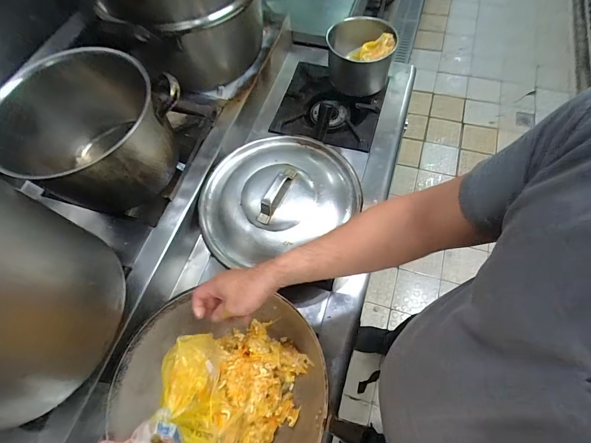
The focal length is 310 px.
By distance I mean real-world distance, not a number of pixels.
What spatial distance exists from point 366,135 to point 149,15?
0.622m

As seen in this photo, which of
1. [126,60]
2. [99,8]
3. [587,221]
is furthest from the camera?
[99,8]

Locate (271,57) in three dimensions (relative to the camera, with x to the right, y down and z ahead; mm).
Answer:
(-83, -573, 1109)

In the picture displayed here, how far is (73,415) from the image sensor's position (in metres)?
0.625

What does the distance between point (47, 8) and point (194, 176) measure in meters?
0.779

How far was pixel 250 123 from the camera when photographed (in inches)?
38.31

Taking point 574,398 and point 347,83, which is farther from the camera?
point 347,83

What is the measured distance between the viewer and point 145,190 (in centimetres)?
69.0

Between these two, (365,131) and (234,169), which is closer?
(234,169)

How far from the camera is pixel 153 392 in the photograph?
519 mm

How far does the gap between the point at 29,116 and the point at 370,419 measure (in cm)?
154.3

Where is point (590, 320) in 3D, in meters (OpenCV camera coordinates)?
(0.182, 0.061, 0.185)

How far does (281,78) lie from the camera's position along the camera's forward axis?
1143 millimetres

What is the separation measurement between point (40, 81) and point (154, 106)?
20.1 centimetres

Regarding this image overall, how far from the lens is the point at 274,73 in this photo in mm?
1150

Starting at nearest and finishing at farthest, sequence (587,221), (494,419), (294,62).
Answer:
(587,221) < (494,419) < (294,62)

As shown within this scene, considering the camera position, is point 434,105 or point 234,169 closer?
point 234,169

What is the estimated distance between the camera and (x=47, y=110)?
65.8 centimetres

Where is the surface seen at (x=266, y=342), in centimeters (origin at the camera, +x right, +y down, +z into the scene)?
(-5.6, 24.3, 63.6)

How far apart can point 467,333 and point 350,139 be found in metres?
0.733

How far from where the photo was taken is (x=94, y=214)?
2.488ft

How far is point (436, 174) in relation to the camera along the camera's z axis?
2002 millimetres
